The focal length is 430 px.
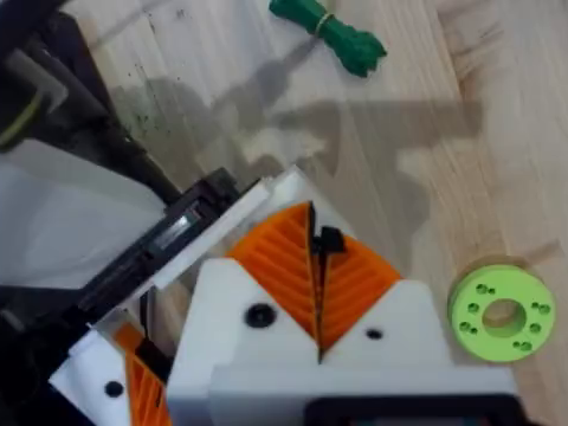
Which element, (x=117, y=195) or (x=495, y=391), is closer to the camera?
(x=495, y=391)

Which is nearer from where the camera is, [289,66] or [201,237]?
[201,237]

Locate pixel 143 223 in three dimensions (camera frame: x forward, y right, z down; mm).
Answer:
(197, -62, 4)

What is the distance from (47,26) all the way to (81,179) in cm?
28.3

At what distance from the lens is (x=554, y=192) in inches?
14.08

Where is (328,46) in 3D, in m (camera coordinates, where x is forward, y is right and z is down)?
(0.355, 0.037, -0.138)

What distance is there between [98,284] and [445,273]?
29.3 centimetres

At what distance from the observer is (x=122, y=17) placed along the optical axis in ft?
1.223

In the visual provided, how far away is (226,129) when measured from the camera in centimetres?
38.2

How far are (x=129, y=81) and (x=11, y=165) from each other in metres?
0.270

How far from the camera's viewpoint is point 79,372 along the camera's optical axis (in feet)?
0.784

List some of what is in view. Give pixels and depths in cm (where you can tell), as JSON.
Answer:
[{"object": "dark green vegetable", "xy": [329, 28], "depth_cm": 33.1}, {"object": "screw", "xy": [324, 241]}]

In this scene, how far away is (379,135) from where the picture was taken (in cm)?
36.6

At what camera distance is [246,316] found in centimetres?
13.1

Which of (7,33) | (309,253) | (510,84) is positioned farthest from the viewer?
(510,84)

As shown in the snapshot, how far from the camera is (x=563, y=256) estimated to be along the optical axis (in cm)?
36.9

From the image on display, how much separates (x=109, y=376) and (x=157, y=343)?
0.204m

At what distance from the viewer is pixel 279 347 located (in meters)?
0.120
